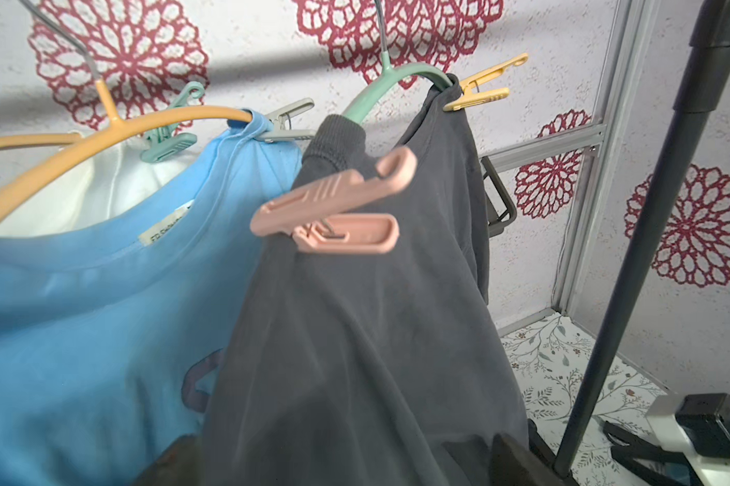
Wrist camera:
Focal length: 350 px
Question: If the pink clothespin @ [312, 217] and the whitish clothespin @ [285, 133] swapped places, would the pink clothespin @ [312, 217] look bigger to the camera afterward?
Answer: no

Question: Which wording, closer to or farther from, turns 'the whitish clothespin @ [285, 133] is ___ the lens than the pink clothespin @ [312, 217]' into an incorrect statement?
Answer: closer to

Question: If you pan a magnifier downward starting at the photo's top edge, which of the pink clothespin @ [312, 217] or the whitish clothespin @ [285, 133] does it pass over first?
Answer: the whitish clothespin

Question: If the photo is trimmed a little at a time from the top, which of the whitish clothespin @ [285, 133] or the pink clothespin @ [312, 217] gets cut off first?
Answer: the whitish clothespin

